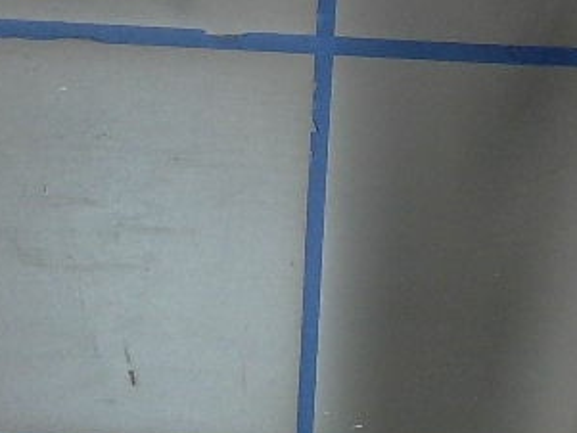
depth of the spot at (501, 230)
Maybe 498 mm.
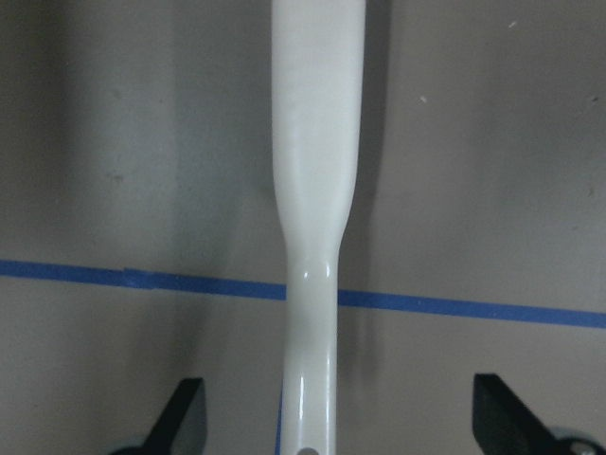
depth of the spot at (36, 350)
Maybe 261 mm.
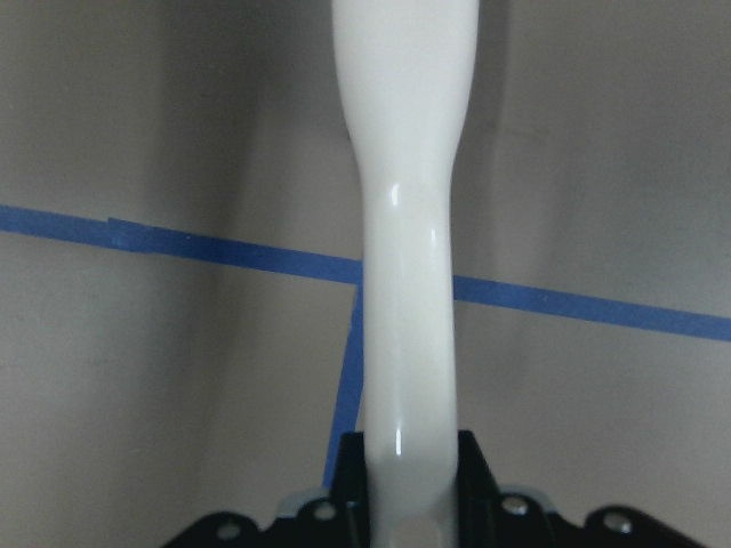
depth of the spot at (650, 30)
Maybe 197 mm.
